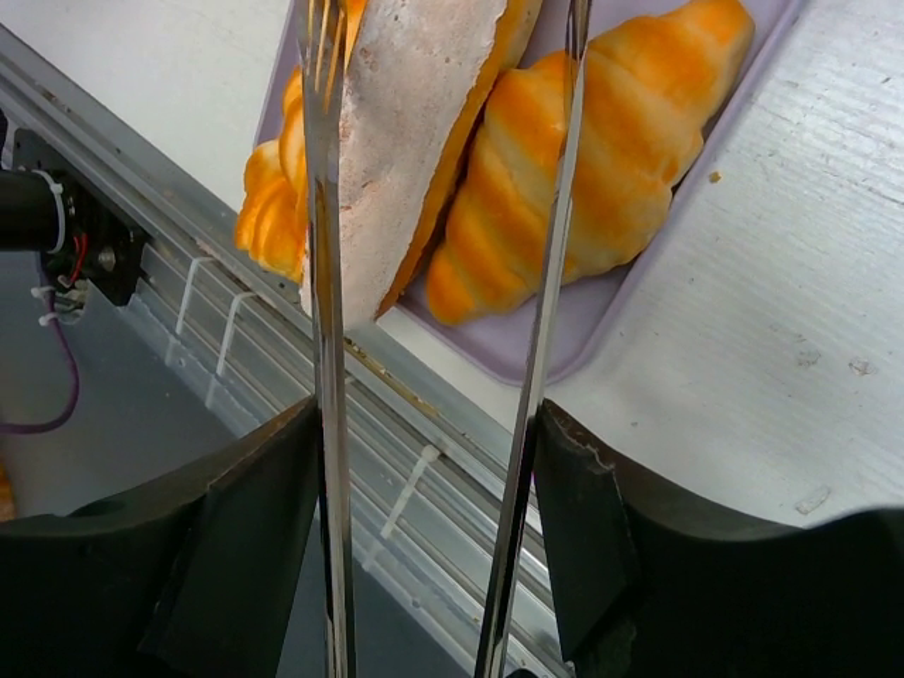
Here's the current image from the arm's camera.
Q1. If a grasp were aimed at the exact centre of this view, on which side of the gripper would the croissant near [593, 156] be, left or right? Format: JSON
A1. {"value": "right"}

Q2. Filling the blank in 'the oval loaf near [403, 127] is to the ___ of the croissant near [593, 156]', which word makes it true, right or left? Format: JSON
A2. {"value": "left"}

